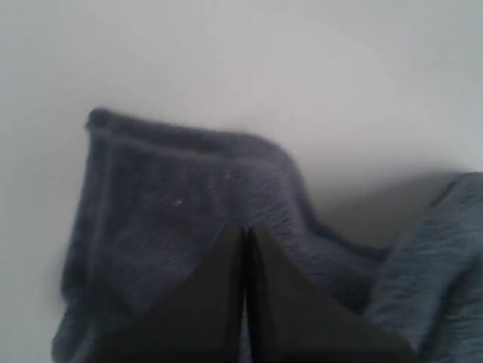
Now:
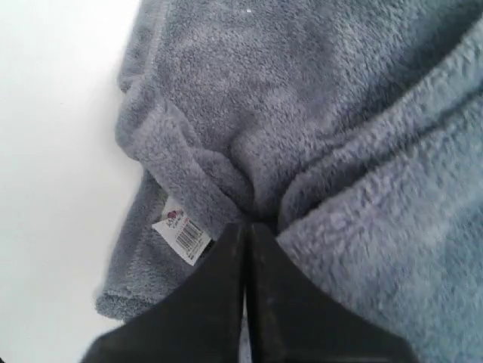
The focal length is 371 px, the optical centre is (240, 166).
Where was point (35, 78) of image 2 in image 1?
out of view
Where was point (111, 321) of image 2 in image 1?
out of view
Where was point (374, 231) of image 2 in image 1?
out of view
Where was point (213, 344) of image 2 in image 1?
on the gripper
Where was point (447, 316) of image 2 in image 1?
out of view
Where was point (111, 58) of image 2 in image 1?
[57, 245]
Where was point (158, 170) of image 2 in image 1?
out of view
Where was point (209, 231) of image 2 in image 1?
out of view
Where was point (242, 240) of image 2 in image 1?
on the gripper
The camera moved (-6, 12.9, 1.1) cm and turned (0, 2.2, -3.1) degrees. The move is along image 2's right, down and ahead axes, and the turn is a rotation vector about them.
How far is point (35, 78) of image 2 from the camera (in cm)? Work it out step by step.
Match in image 1: out of view, so can't triangulate
Estimated depth ≈ 27.7 cm
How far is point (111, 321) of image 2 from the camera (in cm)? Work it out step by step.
Match in image 1: out of view, so can't triangulate
Estimated depth ≈ 25.6 cm
